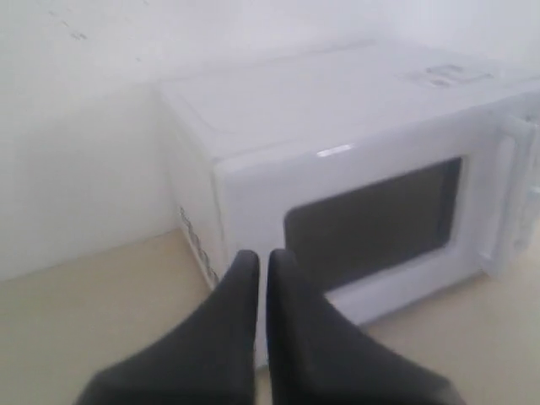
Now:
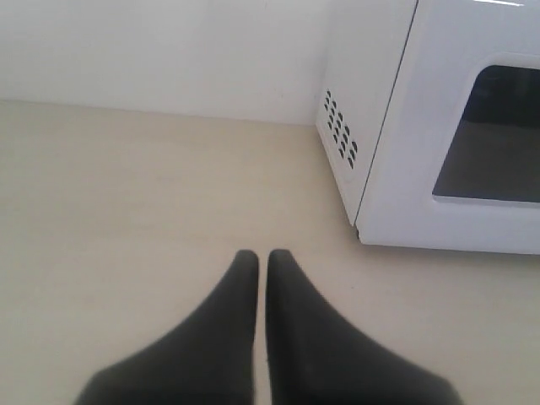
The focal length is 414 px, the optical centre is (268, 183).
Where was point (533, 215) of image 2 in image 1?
[372, 282]
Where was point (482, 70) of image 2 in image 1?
[286, 214]
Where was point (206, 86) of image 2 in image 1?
[59, 234]
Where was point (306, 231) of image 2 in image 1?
hidden
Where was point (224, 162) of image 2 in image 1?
[103, 311]
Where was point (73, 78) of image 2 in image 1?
out of view
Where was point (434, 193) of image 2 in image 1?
hidden
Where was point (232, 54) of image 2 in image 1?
[76, 198]
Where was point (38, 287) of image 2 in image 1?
out of view
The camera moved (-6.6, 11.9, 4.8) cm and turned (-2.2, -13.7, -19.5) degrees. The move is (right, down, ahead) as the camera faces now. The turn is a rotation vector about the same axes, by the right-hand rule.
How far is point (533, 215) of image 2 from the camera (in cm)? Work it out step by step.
Same point in image 1: (372, 282)
Lens distortion: small
Corrected for the turn = (372, 282) rotated by (2.2, 13.7, 19.5) degrees = (441, 322)
Disparity in y = 322 − 215 = 107 px
Pixels from centre = 322 − 183 = 139 px
Depth = (focal length × move down − pixels from centre × move ahead) / disparity = (414 × 11.9 − 139 × 4.8) / 107 = (4926.6 − 667.2) / 107 = 4259.4 / 107 = 39.8 cm
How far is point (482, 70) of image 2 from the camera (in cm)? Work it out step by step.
Same point in image 1: (286, 214)
Lens distortion: small
Corrected for the turn = (286, 214) rotated by (2.2, 13.7, 19.5) degrees = (377, 221)
Disparity in y = 221 − 70 = 151 px
Pixels from centre = 221 − 183 = 38 px
Depth = (focal length × move down − pixels from centre × move ahead) / disparity = (414 × 11.9 − 38 × 4.8) / 151 = (4926.6 − 182.4) / 151 = 4744.2 / 151 = 31.4 cm
